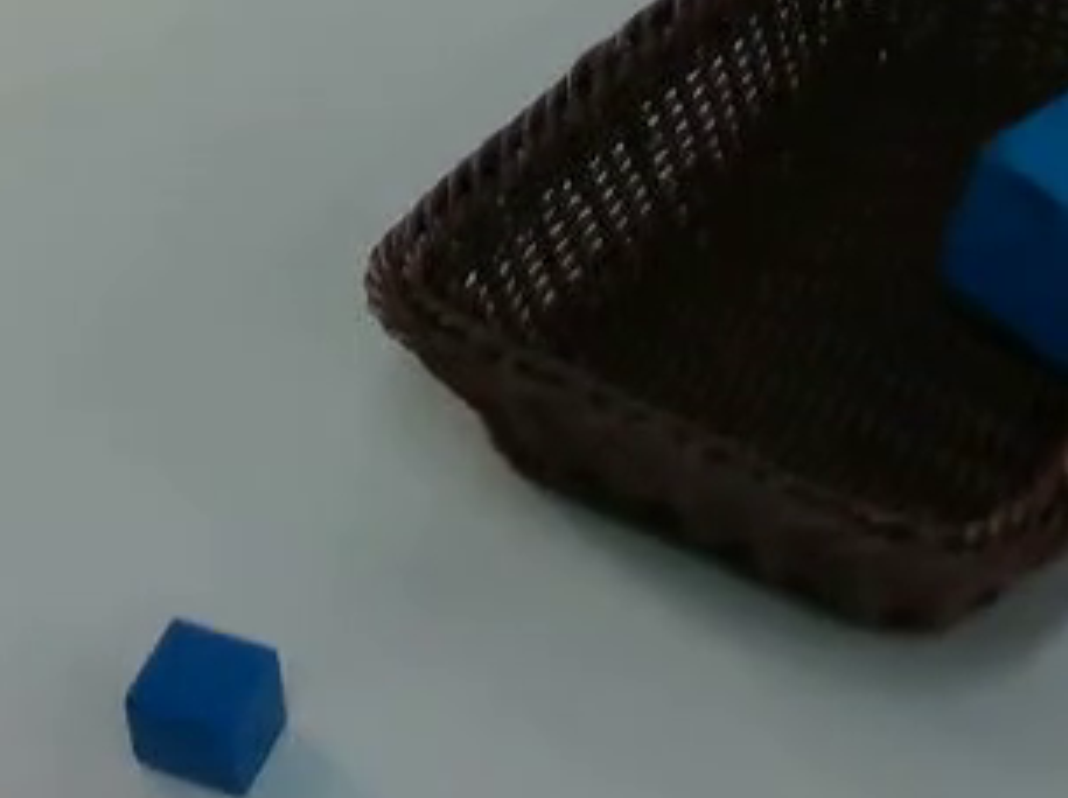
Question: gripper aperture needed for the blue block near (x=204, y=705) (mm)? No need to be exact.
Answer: Approx. 38 millimeters

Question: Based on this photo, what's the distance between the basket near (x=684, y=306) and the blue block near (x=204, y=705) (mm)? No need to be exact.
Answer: Approx. 208 millimeters

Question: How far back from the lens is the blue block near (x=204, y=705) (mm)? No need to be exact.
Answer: Approx. 508 millimeters

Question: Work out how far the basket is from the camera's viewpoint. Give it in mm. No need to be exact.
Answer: Approx. 625 millimeters

